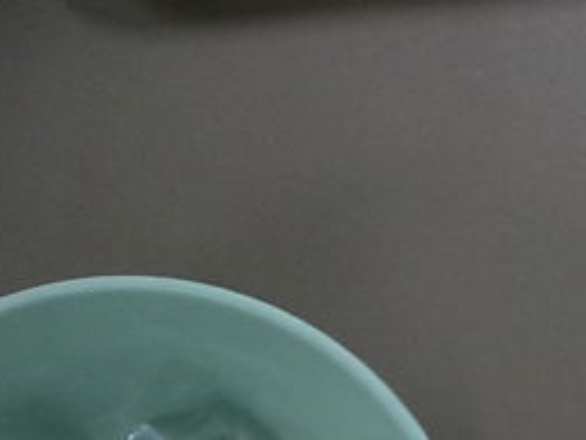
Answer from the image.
1. Distance from camera to the spot at pixel (580, 110): does it exceed 20 centimeters?
Options: Yes | No
Yes
2. Between the spot at pixel (190, 413) and the spot at pixel (384, 292), what's the distance?
Options: 2.7 centimeters | 5.4 centimeters
5.4 centimeters
3. What's the camera's distance to the spot at pixel (400, 210)?
Options: 54.7 centimeters | 26.1 centimeters | 6.0 centimeters | 12.5 centimeters
26.1 centimeters
4. Kindly provide the distance between the spot at pixel (580, 110) and the spot at pixel (400, 210).
Options: 0.6 centimeters | 2.5 centimeters | 5.3 centimeters | 1.2 centimeters
5.3 centimeters
5. In this photo, does the spot at pixel (384, 292) lie less than 40 centimeters from the point the shot was taken from?
Options: Yes | No
Yes
